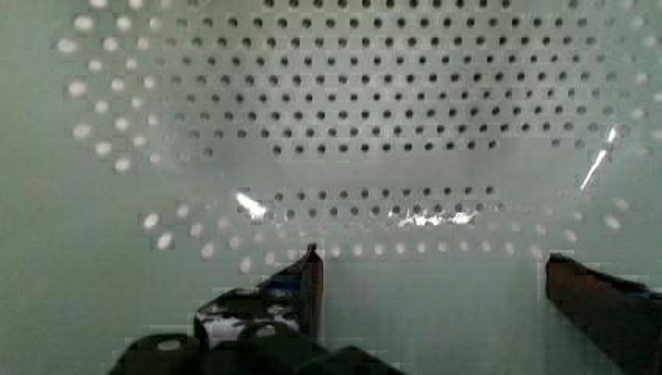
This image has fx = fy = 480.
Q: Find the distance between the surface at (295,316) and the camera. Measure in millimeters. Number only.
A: 113
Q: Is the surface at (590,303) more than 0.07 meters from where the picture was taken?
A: Yep
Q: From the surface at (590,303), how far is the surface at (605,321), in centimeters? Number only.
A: 0.8
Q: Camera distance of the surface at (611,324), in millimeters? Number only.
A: 134
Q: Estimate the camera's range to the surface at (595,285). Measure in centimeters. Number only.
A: 14.2
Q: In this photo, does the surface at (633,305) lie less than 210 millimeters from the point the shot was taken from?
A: Yep
